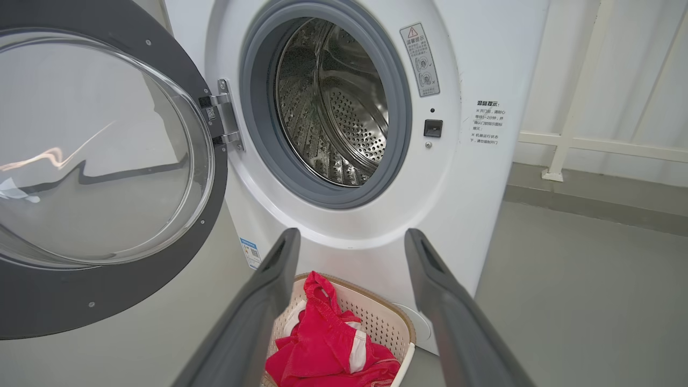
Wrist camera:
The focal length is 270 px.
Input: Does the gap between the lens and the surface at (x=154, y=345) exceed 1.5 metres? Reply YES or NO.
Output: NO
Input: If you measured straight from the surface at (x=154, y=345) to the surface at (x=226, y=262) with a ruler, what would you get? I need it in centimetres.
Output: 30.3 centimetres
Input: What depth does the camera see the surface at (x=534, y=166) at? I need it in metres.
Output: 1.157 metres
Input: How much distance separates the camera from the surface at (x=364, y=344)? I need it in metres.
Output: 0.482 metres
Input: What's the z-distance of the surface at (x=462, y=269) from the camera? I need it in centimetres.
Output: 39.5 centimetres
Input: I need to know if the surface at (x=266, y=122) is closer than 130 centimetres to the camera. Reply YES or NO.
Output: YES
